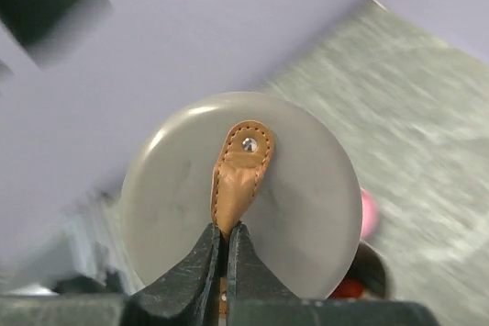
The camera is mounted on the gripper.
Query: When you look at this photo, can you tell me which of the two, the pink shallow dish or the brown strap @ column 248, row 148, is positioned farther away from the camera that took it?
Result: The pink shallow dish.
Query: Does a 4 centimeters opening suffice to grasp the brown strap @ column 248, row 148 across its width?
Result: Yes.
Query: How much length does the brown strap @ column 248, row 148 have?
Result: 4.4 centimeters.
